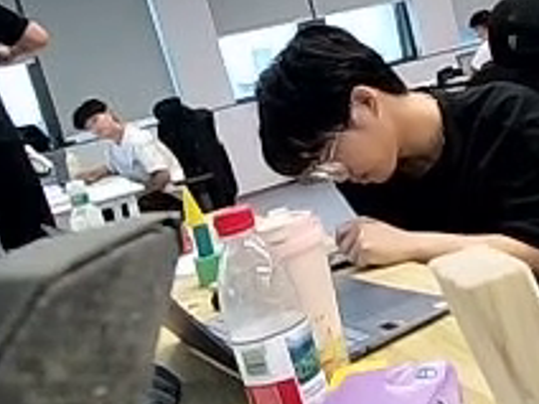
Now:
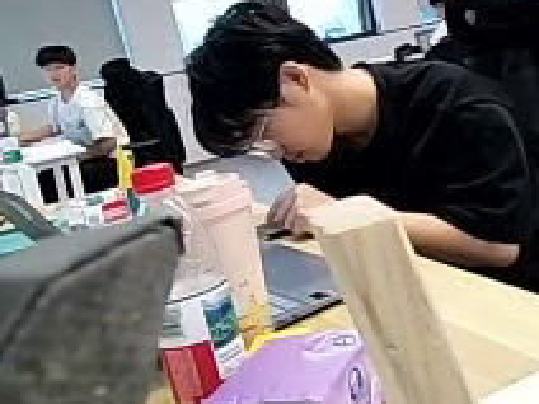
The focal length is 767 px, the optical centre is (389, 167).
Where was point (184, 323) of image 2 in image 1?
[269, 361]
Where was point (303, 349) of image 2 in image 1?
[386, 382]
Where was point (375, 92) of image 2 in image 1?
[438, 115]
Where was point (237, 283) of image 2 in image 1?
[315, 318]
